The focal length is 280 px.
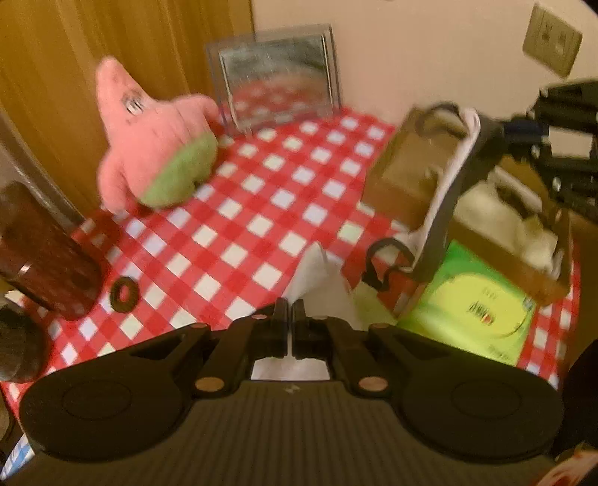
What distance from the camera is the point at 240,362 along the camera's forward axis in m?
0.072

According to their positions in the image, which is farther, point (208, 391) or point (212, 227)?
point (212, 227)

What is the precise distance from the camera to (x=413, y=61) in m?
0.362

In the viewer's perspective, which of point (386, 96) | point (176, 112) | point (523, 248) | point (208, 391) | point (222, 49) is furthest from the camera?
point (386, 96)

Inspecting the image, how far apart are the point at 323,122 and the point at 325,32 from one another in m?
0.171

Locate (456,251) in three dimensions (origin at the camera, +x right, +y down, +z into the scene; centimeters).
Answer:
(16.5, 1.5, 24.4)

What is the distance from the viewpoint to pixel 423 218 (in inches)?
12.57

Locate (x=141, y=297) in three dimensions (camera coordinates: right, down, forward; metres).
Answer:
(-0.197, 0.080, 0.323)

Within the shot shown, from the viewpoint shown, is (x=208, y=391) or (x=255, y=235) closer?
(x=208, y=391)

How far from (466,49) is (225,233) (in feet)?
1.494

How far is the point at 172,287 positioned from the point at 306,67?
405 millimetres

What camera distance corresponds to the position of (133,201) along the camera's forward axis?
34.6cm

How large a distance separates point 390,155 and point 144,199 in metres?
0.368

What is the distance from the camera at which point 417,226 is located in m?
0.338

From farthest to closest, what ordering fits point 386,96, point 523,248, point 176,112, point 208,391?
point 386,96
point 176,112
point 523,248
point 208,391

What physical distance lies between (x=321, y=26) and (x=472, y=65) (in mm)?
257

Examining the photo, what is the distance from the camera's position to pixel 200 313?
12.24 inches

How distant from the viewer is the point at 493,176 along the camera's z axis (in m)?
0.355

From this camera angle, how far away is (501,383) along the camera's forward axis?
4.9 cm

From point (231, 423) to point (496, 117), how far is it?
505 mm

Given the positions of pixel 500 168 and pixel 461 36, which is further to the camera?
pixel 500 168

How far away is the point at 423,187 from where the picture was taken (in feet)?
1.263

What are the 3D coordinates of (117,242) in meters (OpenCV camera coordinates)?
(-0.266, 0.009, 0.368)
